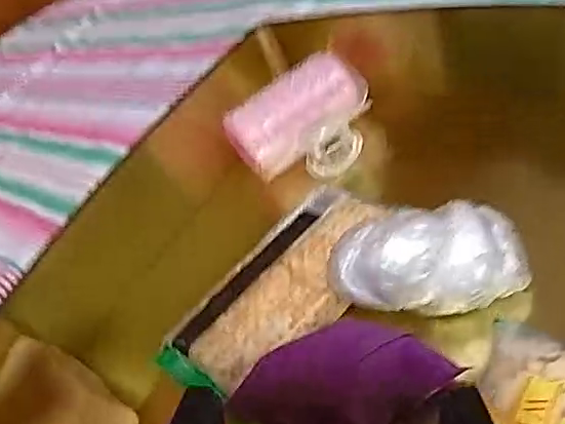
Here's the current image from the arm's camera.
<question>Comparing closeness to the camera, which of these claims is a mistake: the pink hair roller is nearer or the tan sponge is nearer?</question>
<answer>The pink hair roller is nearer.</answer>
<question>Suppose I flip the picture like a mirror. Where does the pink hair roller land relative to the tan sponge: left or right?</question>
<answer>Left.</answer>
<question>If the tan sponge were shoved straight toward the pink hair roller, which way would it slide in the camera's view, left or right?</question>
<answer>Right.</answer>
<question>If this picture were rotated 90 degrees clockwise, which of the tan sponge or the pink hair roller would be further left?</question>
<answer>The tan sponge.</answer>
<question>With image rows numbered from the top starting at zero, is the row number of the pink hair roller smaller than that of the tan sponge?</question>
<answer>Yes.</answer>
